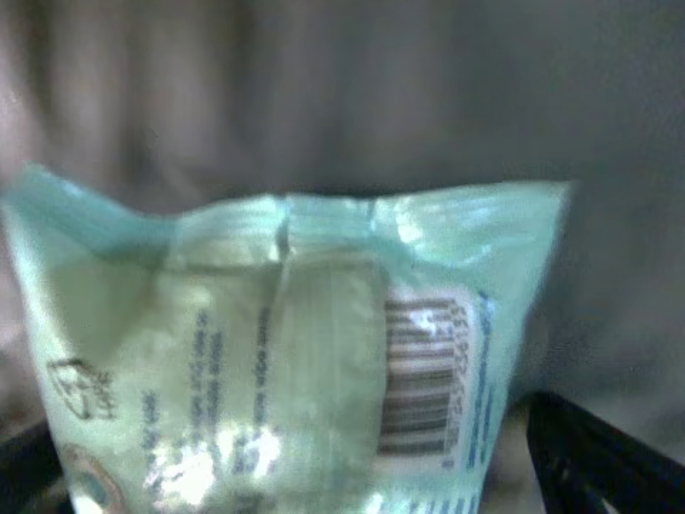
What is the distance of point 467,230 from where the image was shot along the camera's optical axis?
0.269 feet

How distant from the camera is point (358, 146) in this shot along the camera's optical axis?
81 millimetres

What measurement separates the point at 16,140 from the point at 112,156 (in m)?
0.019

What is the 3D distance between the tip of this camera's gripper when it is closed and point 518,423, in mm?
41

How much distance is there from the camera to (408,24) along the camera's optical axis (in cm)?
7.6

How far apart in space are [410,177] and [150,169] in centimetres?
4.8

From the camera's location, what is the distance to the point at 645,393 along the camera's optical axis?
0.092 m

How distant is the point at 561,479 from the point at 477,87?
2.78 inches

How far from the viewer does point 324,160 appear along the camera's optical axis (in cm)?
8.2

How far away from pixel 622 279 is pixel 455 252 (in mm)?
32

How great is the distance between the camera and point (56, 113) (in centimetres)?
8.2

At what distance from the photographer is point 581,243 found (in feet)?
0.277

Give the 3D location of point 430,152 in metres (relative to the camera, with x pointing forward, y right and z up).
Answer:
(0.081, 0.015, 0.018)

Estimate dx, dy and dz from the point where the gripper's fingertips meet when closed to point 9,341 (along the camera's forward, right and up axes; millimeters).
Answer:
(3, -68, 15)

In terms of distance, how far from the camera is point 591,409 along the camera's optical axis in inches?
3.68

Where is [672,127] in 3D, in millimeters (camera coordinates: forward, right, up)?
(78, 55, 21)

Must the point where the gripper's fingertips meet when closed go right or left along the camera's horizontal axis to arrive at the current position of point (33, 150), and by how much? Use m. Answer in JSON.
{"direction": "left", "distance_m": 0.053}

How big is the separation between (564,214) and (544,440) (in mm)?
43

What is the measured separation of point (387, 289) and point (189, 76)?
5.0cm

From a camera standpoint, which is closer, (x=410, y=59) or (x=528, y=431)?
(x=410, y=59)

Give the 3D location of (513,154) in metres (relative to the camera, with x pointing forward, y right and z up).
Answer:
(0.081, 0.029, 0.018)

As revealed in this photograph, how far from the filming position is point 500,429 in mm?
96

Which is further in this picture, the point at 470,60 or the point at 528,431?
the point at 528,431
